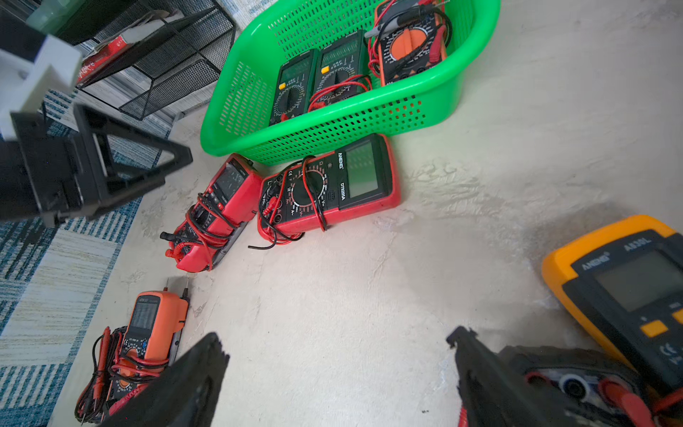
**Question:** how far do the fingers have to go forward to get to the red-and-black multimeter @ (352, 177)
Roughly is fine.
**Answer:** 20 centimetres.

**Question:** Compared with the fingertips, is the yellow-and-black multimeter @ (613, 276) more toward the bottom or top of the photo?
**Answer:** Top.

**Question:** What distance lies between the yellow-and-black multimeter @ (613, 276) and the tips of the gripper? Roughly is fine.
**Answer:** 18 centimetres.

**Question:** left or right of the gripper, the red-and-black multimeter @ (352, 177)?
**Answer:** Right.

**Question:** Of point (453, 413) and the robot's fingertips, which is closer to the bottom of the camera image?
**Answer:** Point (453, 413).

